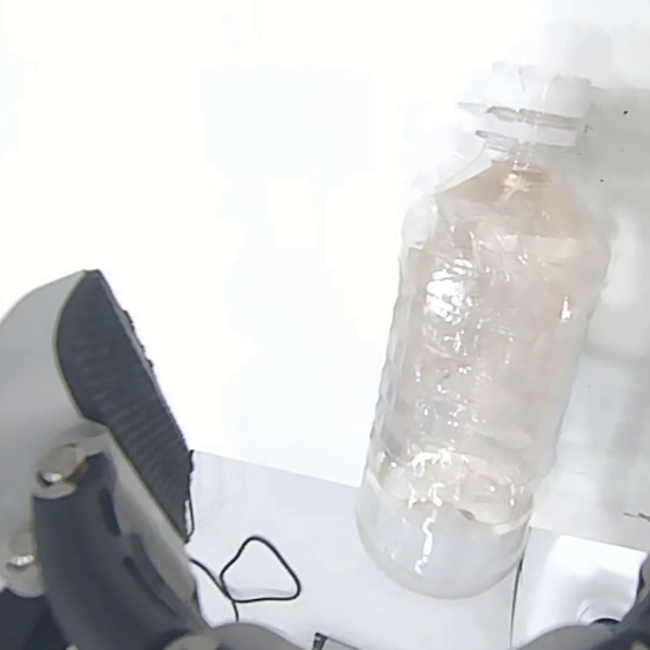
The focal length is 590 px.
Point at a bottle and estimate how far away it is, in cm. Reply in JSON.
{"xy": [452, 419], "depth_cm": 18.5}
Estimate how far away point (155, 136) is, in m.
0.244
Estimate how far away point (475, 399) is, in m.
0.183
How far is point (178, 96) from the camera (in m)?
0.235
